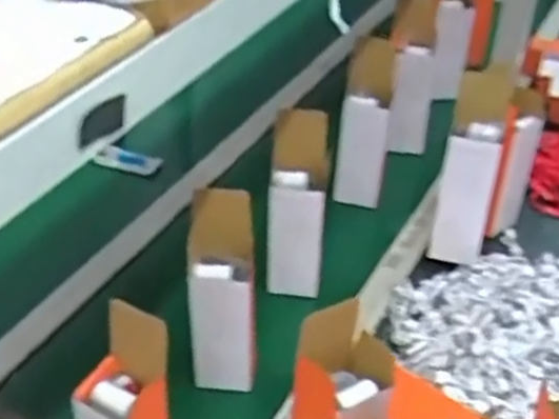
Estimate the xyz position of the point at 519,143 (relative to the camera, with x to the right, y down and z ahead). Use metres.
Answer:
(0.324, -0.089, 1.059)

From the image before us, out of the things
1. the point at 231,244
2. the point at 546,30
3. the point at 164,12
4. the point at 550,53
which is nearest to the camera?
the point at 164,12

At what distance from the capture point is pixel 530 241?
3.652 feet

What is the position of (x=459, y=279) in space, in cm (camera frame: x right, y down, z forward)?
(23.7, 9.2, 102.8)

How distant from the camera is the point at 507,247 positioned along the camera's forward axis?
43.35 inches

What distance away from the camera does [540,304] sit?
93.1cm

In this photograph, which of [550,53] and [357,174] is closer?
[357,174]

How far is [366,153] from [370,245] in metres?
0.15

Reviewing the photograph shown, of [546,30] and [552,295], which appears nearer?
[552,295]

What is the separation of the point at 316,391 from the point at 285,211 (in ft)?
0.91

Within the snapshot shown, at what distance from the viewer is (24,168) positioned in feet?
1.27

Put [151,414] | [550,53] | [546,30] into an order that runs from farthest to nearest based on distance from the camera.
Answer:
[546,30], [550,53], [151,414]

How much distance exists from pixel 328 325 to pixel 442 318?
12.23 inches

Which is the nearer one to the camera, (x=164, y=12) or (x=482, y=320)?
(x=164, y=12)

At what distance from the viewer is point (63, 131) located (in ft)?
1.28

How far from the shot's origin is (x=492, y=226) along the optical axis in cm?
115.2

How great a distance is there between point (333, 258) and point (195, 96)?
0.44m

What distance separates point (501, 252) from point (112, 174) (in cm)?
62.0

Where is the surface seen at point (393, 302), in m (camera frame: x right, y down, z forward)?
(0.150, 0.123, 1.024)

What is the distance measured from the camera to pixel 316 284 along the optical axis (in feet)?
3.45

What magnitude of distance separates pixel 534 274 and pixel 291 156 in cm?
34.3

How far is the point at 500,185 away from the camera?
1.10 metres

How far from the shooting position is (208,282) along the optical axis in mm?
814
